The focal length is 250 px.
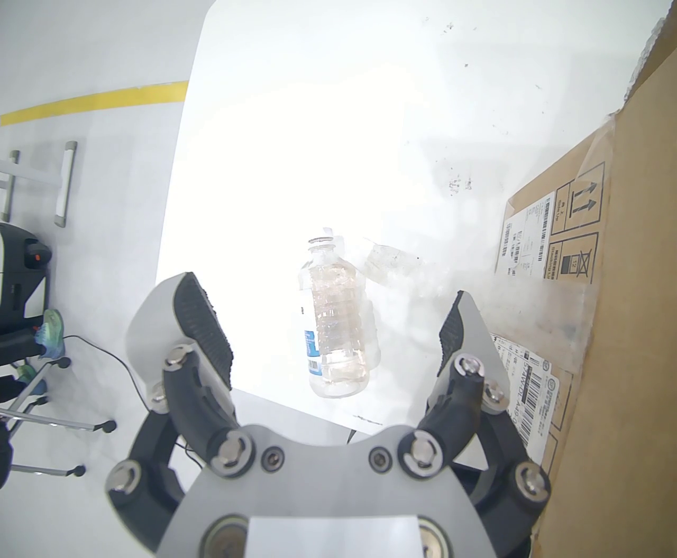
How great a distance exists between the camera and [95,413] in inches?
48.46

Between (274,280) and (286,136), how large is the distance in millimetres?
193

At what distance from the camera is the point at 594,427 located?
0.330ft

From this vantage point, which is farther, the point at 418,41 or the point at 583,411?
the point at 418,41

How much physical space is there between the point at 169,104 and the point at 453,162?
1.400 m

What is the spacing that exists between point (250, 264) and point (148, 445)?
0.292m

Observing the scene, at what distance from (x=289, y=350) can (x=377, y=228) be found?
19.5 cm

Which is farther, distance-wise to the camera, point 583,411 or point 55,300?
point 55,300

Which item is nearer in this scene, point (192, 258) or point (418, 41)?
point (418, 41)

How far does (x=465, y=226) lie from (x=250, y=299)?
284mm

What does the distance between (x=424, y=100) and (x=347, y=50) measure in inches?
4.90

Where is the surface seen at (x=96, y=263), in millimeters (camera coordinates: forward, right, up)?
(1226, -1188, 90)

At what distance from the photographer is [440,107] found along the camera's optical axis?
0.282 m

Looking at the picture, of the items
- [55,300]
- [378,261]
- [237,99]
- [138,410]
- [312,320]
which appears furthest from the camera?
[55,300]

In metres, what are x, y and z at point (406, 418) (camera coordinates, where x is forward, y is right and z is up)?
(0.298, 0.093, -0.165)

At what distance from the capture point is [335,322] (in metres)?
0.262

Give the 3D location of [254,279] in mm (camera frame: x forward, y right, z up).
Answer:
(349, -104, 3)

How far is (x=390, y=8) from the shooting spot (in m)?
0.293

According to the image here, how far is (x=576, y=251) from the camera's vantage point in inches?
5.21

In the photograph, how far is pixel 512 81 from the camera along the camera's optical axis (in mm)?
260

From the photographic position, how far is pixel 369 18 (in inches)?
11.82

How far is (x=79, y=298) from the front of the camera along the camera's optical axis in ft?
4.134

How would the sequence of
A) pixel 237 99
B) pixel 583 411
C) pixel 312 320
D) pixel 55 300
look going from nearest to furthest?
pixel 583 411, pixel 312 320, pixel 237 99, pixel 55 300
